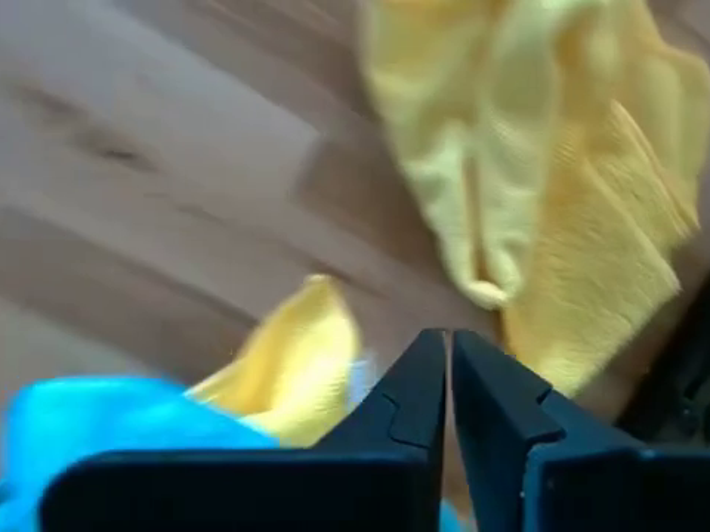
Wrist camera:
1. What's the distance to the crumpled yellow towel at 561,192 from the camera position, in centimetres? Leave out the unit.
19.6
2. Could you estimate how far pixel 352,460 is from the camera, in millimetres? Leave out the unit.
35
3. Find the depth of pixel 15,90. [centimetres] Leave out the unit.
20.8
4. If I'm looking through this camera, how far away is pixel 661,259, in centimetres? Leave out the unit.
21.1
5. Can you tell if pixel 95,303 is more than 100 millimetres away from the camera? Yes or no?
yes
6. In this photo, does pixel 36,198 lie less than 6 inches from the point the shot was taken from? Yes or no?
no
